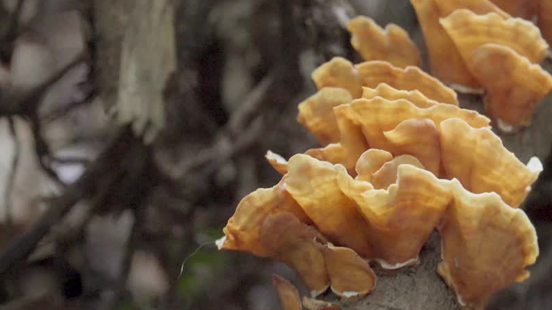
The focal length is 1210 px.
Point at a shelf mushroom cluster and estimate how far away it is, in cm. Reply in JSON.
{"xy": [393, 191], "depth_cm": 25.6}
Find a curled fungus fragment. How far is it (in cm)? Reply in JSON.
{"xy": [383, 43], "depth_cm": 32.9}
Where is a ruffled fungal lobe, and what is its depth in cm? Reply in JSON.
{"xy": [484, 247], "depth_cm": 27.1}
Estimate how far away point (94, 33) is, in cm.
37.8
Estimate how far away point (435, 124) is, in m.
0.27
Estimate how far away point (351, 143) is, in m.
0.28
